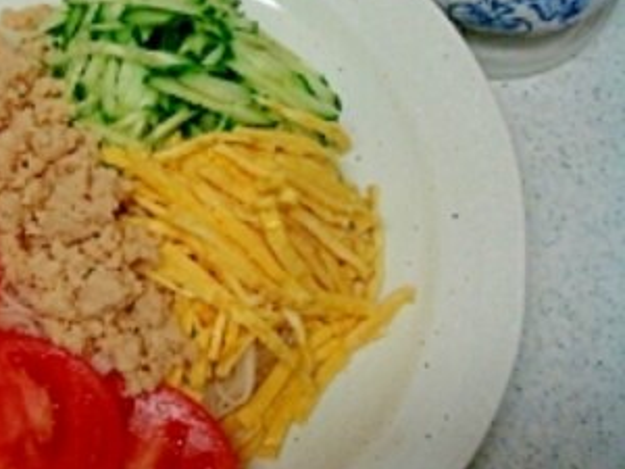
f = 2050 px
I'd like the distance from the camera to the ground chicken soboro.
1. 58.8 cm
2. 311.3 cm
3. 102.5 cm
4. 178.6 cm
Answer: 1. 58.8 cm
Tell me the width of the shredded egg crepe in the real world.
1. 4.4 cm
2. 8.6 cm
3. 17.0 cm
Answer: 2. 8.6 cm
Distance of the shredded cucumber from the lens?
1. 34.4 cm
2. 63.0 cm
Answer: 2. 63.0 cm
